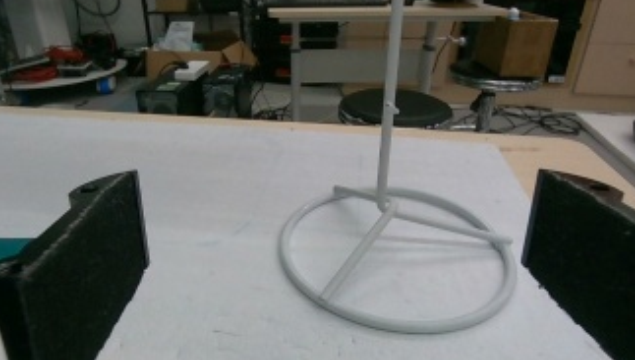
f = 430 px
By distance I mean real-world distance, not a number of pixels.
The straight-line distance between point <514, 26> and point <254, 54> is one hundred eighty-nine centimetres.
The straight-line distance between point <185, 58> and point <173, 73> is eighty-four centimetres.
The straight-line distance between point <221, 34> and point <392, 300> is two hundred eighty-three centimetres.
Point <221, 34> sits two hundred seventy-eight centimetres from the camera.
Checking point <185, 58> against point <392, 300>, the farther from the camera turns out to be point <185, 58>.
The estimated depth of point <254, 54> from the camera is two hundred ninety-one centimetres.
